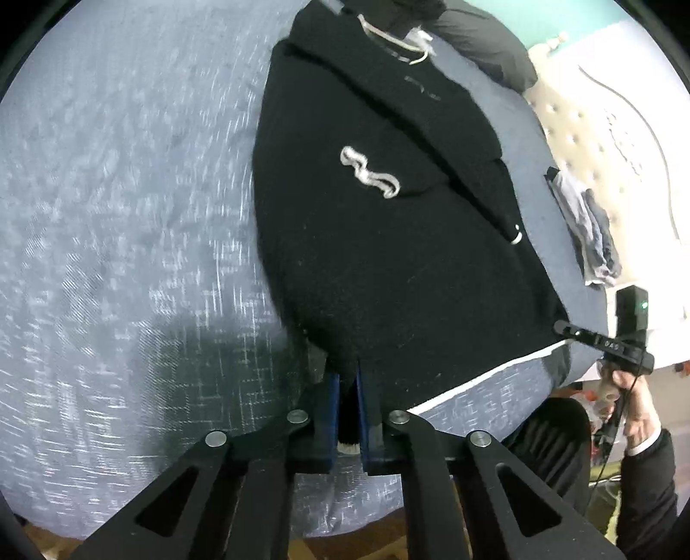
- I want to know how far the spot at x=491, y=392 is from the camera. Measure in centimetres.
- Roughly 25.6 cm.
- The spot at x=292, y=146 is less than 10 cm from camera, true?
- No.
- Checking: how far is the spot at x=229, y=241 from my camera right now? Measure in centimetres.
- Roughly 16.7 cm.
